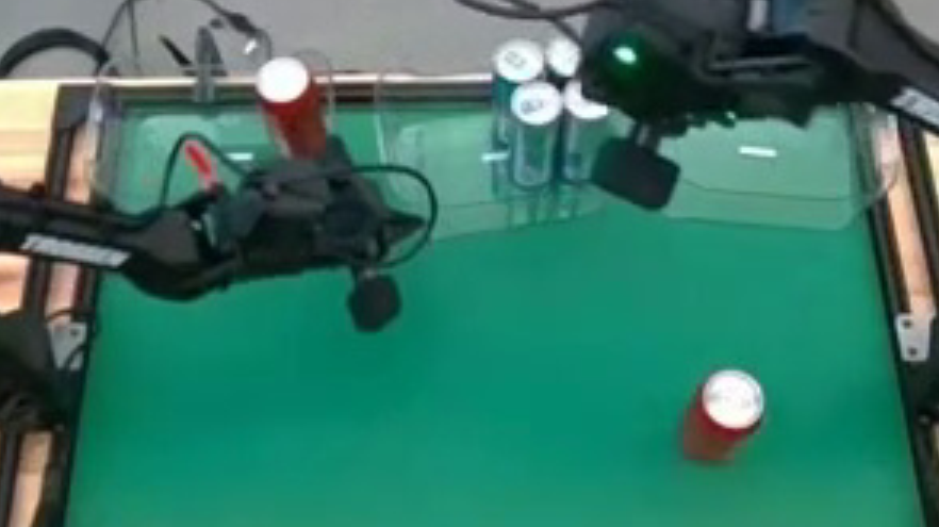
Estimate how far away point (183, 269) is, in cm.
83.9
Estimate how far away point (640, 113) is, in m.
0.750
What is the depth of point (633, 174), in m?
0.740
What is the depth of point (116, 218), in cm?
81.0
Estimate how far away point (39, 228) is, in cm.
73.9
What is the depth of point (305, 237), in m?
0.916
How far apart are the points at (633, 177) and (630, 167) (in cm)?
0.7
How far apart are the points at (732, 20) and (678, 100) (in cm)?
9.4
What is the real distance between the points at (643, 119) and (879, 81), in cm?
20.2
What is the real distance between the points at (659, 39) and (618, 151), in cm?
13.5
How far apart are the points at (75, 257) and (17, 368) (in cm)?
17.4
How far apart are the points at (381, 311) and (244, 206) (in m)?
0.169
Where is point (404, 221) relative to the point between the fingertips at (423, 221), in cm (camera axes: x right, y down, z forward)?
-1.8, 0.0, -1.8
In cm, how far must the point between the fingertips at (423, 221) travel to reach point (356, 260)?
9.6
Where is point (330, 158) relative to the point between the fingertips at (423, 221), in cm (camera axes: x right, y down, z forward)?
-8.5, -6.0, -5.8
